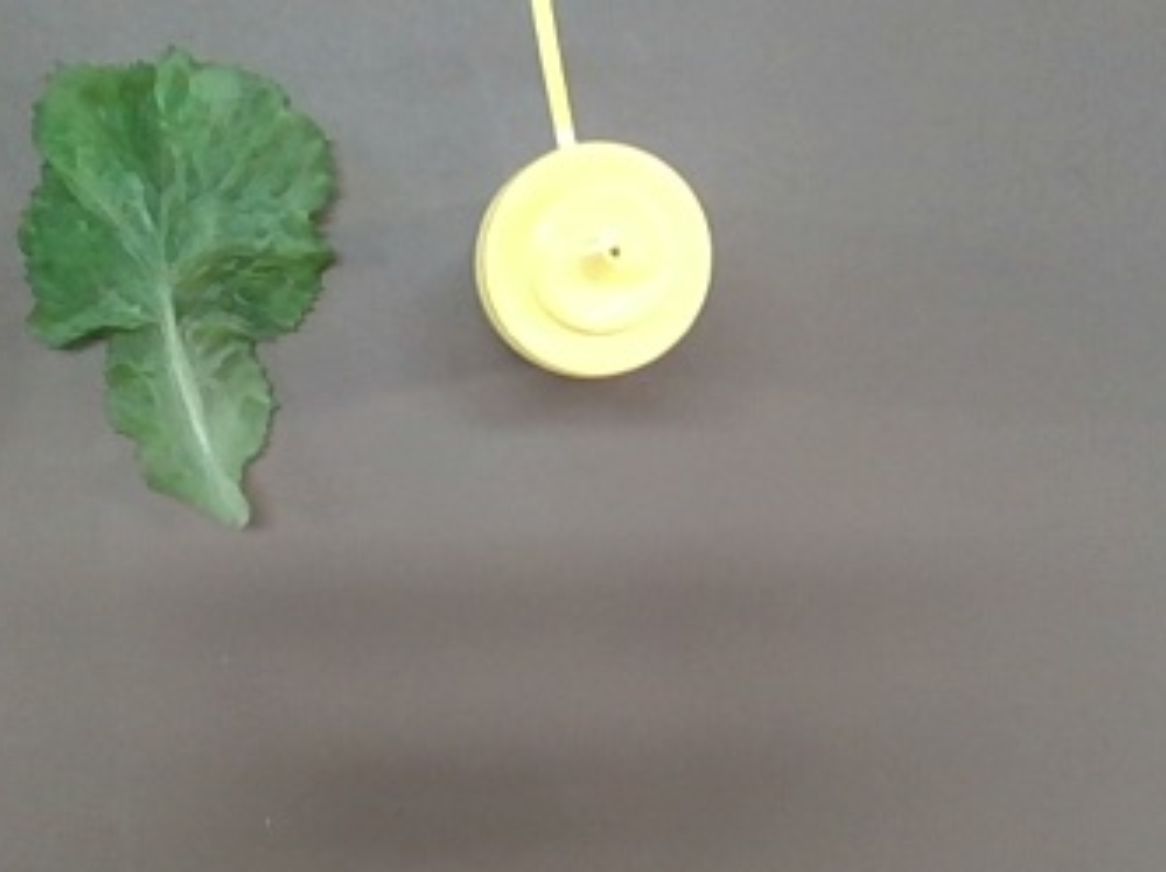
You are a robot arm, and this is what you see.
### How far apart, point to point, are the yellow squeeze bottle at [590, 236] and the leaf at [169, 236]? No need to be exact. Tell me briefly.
Approximately 21 cm.

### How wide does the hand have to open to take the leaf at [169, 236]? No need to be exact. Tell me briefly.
Approximately 11 cm.

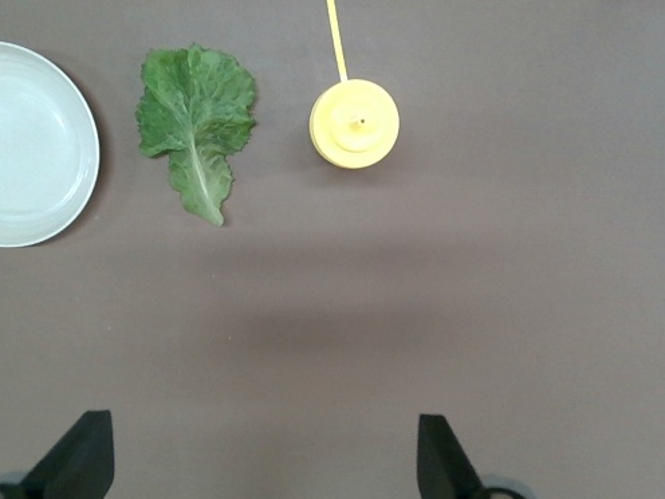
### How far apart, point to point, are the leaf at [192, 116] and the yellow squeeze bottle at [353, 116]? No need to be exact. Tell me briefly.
Approximately 21 cm.

